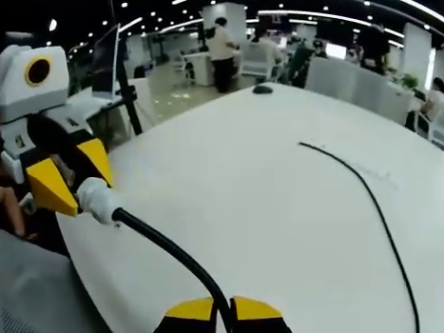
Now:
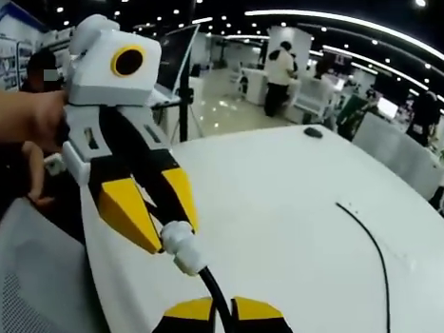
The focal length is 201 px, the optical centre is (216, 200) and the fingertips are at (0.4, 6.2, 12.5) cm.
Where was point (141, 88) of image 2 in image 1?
[56, 89]
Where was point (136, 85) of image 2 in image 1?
[51, 88]
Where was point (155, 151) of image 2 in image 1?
[73, 134]
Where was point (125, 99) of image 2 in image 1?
[45, 103]
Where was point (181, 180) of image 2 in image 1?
[95, 148]
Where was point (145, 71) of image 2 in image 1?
[55, 73]
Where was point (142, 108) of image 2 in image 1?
[64, 107]
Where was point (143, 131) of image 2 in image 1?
[63, 123]
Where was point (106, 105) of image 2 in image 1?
[31, 113]
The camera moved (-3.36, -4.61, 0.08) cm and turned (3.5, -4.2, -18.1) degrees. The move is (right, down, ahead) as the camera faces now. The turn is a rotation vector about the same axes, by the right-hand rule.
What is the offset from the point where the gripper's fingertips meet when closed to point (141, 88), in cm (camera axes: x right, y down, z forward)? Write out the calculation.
Same point in image 1: (56, 89)
Lens distortion: too large to triangulate
Depth by eye ≈ 13.8 cm
Right of the camera ≈ -6.2 cm
Down from the camera ≈ -9.2 cm
Offset = (right, down, depth) - fingertips = (-6.2, -9.2, 13.8) - (0.4, 6.2, 12.5) = (-6.6, -15.4, 1.3) cm
Between the fingers? no
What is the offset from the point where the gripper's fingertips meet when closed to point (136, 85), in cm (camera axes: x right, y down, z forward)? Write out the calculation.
Same point in image 1: (51, 88)
Lens distortion: too large to triangulate
Depth by eye ≈ 13.3 cm
Right of the camera ≈ -6.4 cm
Down from the camera ≈ -9.3 cm
Offset = (right, down, depth) - fingertips = (-6.4, -9.3, 13.3) - (0.4, 6.2, 12.5) = (-6.8, -15.5, 0.8) cm
Between the fingers? no
